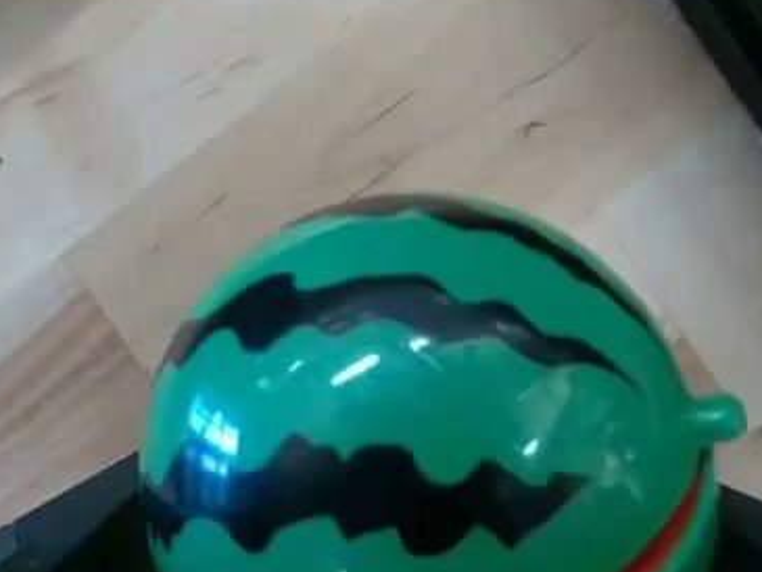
The distance separating the small toy watermelon from the fingertips is 49 millimeters.
